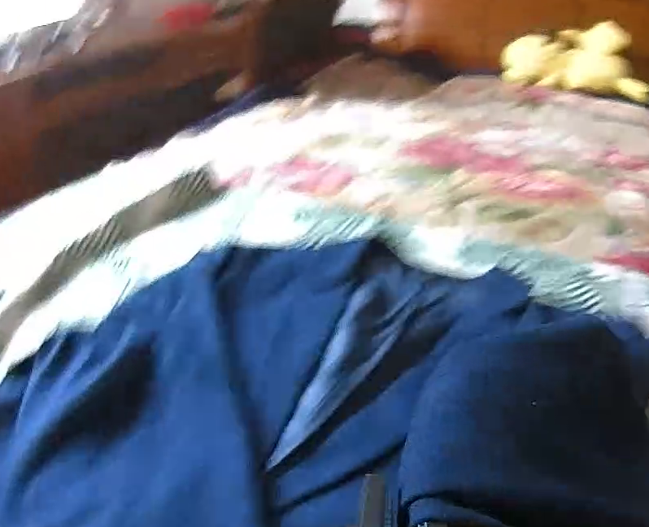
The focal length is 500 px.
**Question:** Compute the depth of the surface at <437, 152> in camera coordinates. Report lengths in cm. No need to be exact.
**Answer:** 87 centimetres

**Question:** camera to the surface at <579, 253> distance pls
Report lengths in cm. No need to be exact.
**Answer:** 51 centimetres

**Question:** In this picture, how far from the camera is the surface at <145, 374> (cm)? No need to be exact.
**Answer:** 33 centimetres

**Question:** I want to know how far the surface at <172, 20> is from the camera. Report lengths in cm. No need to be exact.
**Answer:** 178 centimetres

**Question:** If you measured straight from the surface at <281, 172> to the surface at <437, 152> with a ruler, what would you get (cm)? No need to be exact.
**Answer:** 29 centimetres

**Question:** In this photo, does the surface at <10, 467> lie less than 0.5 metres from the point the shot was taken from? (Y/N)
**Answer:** Y

